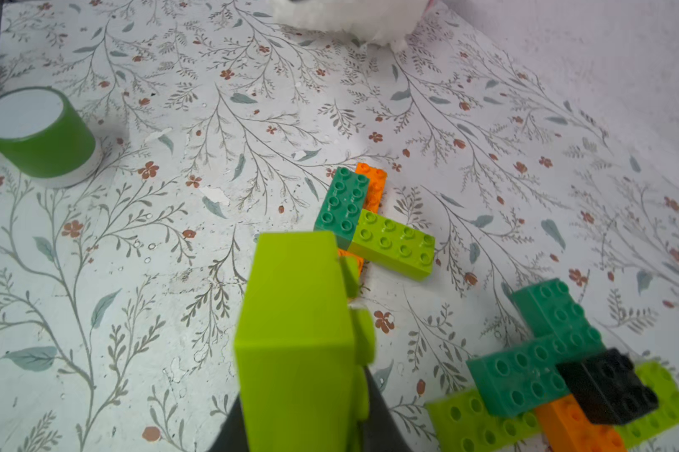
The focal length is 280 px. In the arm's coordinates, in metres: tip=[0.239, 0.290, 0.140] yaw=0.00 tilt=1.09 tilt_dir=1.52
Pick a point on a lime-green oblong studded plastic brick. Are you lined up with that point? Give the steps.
Lime-green oblong studded plastic brick: pixel (294, 344)
Spot straight below the gripper: (311, 368)
Offset right in the image ~ -0.008 m
Offset up in the image ~ -0.003 m
Image right, in the arm's axes = (cos(yaw), sin(yaw)) = (cos(0.00), sin(0.00)) = (1.000, 0.000)
Image up, in the arm's axes = (-sin(yaw), cos(yaw)) = (0.000, 1.000)
Move = offset right * image right + offset up * image up = -0.008 * (1.000, 0.000) + (-0.003) * (0.000, 1.000) = (-0.008, -0.003) m
Goal = tip + move = (0.239, 0.290) + (-0.008, -0.003) = (0.231, 0.287) m
Length of the move = sqrt((-0.008)**2 + (-0.003)**2) = 0.009 m
Lined up (within 0.02 m)? 0.009 < 0.02, so yes
